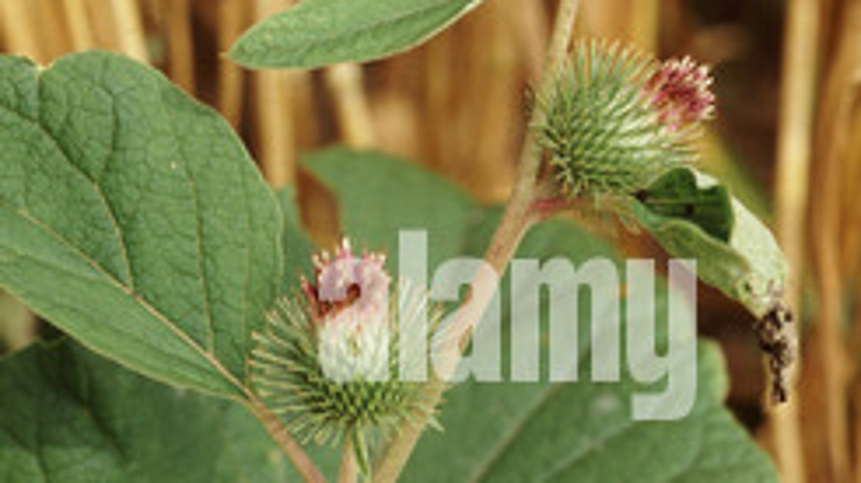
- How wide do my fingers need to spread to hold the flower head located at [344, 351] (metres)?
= 0.026
